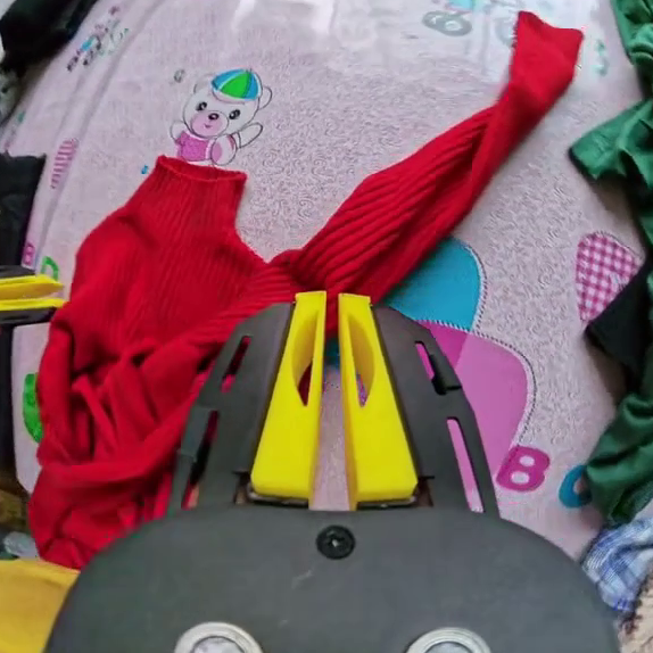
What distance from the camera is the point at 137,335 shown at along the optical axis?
24.5 centimetres

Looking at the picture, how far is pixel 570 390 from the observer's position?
0.180 m

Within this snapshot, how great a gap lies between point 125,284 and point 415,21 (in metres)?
0.354

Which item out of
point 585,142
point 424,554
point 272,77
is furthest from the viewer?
point 272,77

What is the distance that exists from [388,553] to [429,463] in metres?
0.024

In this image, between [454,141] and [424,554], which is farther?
[454,141]

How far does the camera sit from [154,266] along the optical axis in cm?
24.5

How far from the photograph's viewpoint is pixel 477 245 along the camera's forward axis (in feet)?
0.639

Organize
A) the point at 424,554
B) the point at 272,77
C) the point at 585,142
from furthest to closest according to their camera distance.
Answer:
the point at 272,77 > the point at 585,142 > the point at 424,554

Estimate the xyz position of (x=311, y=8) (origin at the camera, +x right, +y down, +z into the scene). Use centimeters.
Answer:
(-1.7, -31.6, 21.7)

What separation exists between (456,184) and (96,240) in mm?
325

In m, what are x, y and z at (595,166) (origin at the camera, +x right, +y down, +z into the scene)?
(0.196, -0.109, 0.160)

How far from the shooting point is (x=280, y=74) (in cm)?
22.7

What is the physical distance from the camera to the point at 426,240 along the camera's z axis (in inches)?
7.31

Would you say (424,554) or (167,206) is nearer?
(424,554)

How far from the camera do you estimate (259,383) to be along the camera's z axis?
8.1 cm

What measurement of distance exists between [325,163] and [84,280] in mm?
256

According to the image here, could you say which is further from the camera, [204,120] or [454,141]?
[204,120]

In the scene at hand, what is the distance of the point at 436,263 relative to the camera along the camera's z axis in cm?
20.3

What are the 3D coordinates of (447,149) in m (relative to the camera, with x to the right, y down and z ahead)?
(0.079, -0.112, 0.176)

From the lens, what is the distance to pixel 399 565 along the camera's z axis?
0.044m

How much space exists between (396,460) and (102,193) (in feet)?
1.233

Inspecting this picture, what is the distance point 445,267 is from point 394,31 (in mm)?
219
